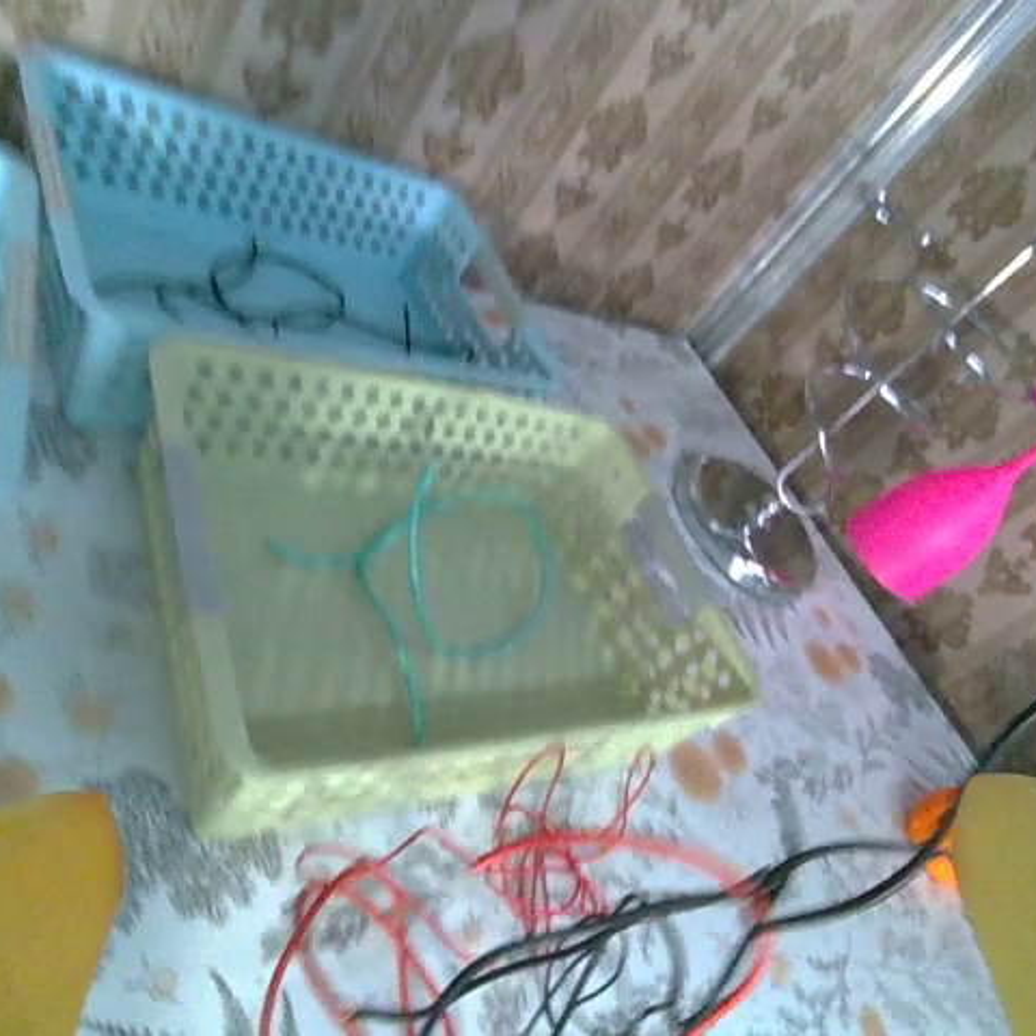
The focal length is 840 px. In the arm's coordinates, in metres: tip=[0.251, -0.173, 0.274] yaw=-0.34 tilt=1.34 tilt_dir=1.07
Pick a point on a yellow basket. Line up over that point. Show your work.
Yellow basket: pixel (268, 447)
Spot straight below the gripper: below the picture
Offset right in the picture ≈ -0.019 m
Offset up in the picture ≈ 0.307 m
Picture right, in the arm's axes = (cos(yaw), sin(yaw)) = (cos(-0.34), sin(-0.34)) = (0.943, -0.333)
Picture up, in the arm's axes = (-sin(yaw), cos(yaw)) = (0.333, 0.943)
Move = offset right × picture right + offset up × picture up = -0.019 × (0.943, -0.333) + 0.307 × (0.333, 0.943) = (0.084, 0.296) m
New position = tip + move = (0.251, -0.173) + (0.084, 0.296) = (0.335, 0.123) m
Distance to move = √(0.084² + 0.296²) = 0.308 m
Lined up before moving (within 0.02 m)? 0.308 ≥ 0.02, so no
